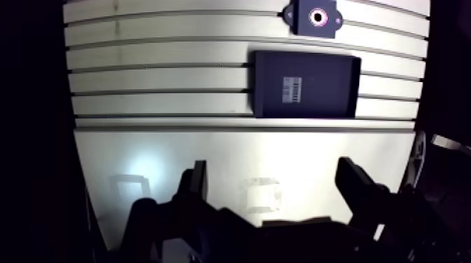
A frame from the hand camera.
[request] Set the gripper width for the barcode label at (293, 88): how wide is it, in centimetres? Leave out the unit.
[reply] 3.7
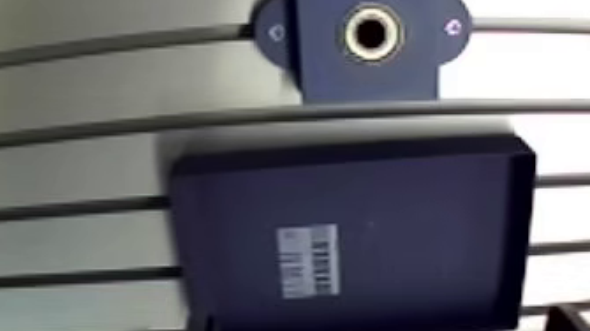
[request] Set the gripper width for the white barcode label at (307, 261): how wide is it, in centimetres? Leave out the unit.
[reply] 3.6
